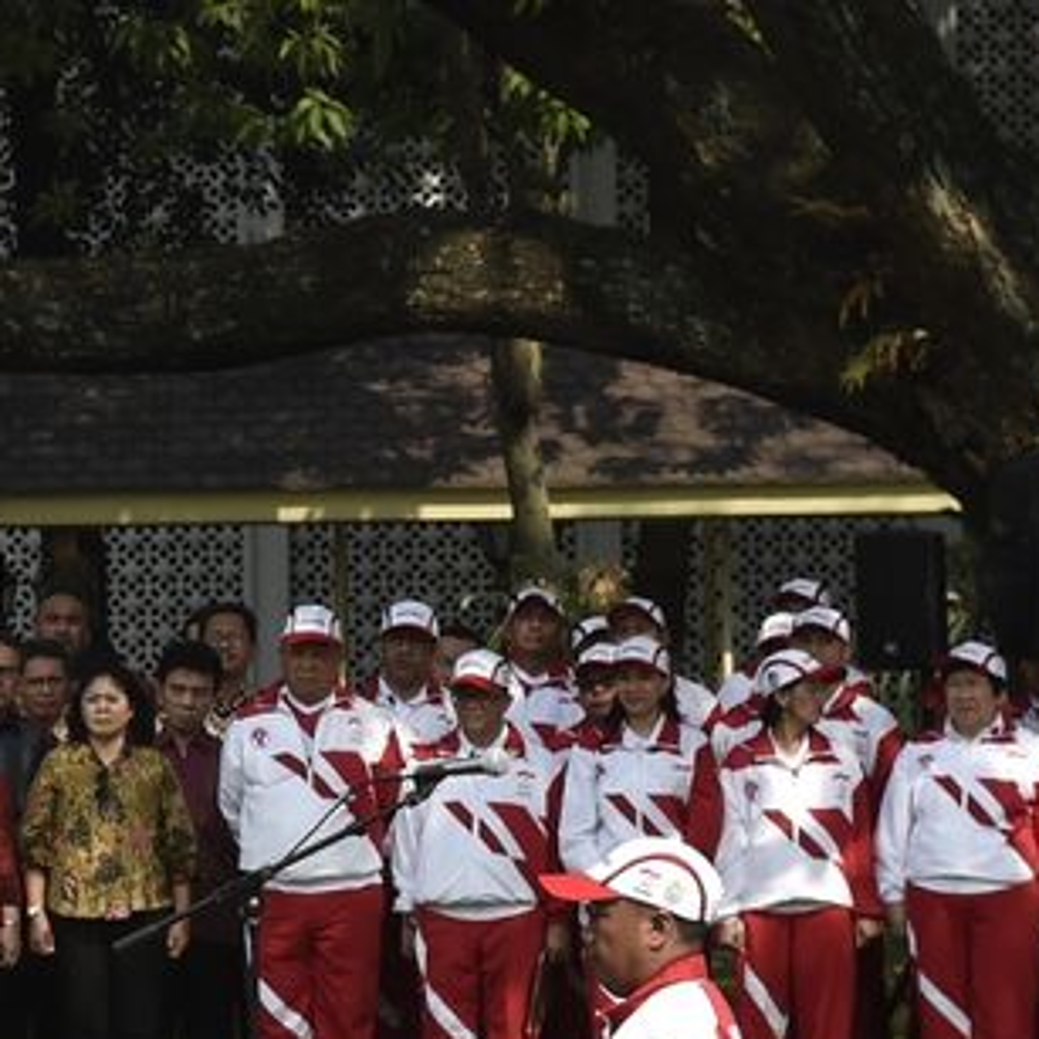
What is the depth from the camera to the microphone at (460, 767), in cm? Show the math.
Edge pixels: (406, 776), (514, 760)
Actual size across the line of sight ~ 23.4 cm
Apparent size = sqrt((514 - 406)**2 + (776 - 760)**2) = 109 px
Focal length ~ 4820 px
Distance = focal length * actual size / apparent size = 4820 * 23.4 / 109 = 1034.8 cm
